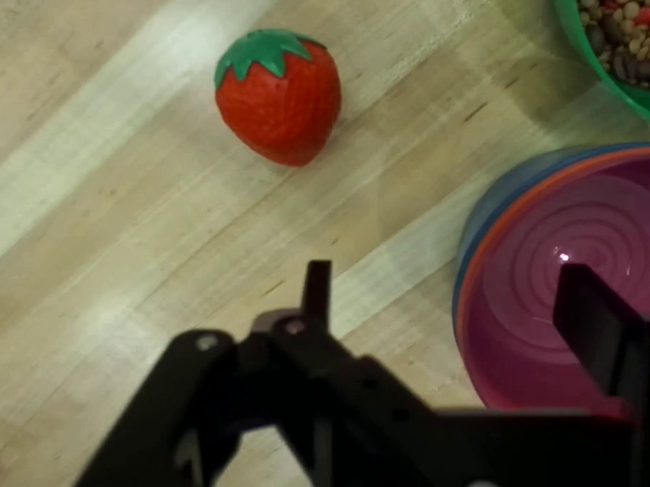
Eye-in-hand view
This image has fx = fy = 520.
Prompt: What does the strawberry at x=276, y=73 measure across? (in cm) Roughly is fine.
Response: Roughly 4 cm

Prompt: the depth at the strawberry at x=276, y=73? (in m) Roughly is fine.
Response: Roughly 0.17 m

